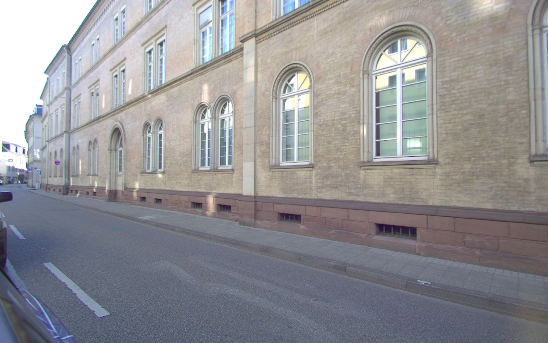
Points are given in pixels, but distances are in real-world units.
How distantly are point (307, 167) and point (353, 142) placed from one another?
1402 millimetres

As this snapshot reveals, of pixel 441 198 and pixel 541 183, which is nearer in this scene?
pixel 541 183

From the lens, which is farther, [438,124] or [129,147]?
[129,147]

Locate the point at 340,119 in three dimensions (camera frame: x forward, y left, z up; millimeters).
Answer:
(6866, -1717, 1190)

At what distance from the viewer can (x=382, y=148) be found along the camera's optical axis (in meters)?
6.82

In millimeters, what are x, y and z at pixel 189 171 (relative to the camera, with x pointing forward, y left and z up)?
(12210, 3465, -41)

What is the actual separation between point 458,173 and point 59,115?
118ft

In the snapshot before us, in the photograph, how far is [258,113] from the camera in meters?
8.85

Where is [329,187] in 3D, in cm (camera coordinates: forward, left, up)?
(703, -147, -41)

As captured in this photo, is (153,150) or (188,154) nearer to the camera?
(188,154)

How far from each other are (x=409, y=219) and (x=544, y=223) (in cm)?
193

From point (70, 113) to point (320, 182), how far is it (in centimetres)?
2955

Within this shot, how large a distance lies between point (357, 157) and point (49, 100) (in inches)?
1579

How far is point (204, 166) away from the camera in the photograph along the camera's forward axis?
12.3m

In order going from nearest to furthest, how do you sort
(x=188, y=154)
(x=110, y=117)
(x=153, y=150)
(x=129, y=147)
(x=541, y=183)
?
(x=541, y=183)
(x=188, y=154)
(x=153, y=150)
(x=129, y=147)
(x=110, y=117)

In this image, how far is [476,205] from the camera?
4.97 meters

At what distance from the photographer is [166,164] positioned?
44.9ft

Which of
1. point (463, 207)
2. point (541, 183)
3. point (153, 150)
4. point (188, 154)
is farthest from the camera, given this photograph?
point (153, 150)

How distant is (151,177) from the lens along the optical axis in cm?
1476

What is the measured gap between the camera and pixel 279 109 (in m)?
8.46

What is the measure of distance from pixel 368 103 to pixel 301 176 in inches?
96.5

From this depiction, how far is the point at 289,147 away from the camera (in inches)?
326

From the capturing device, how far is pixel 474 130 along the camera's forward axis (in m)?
5.05
